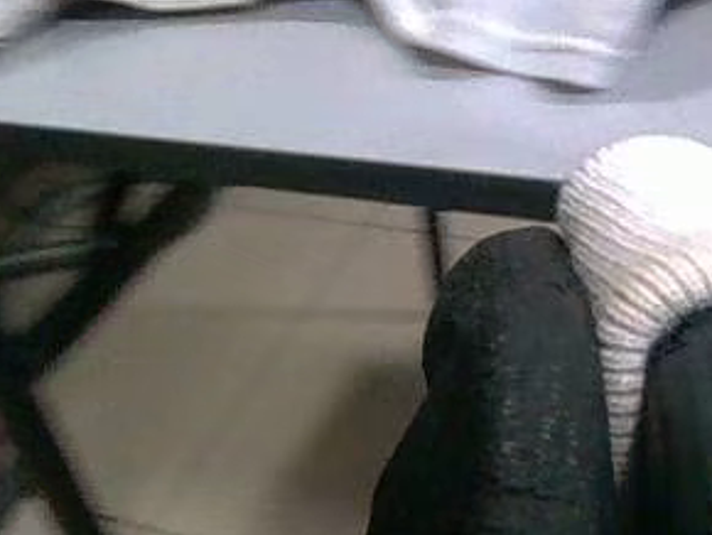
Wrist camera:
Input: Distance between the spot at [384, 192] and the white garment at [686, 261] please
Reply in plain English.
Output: Roughly 23.5 centimetres.
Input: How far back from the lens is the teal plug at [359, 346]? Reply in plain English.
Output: I can't see the teal plug here.
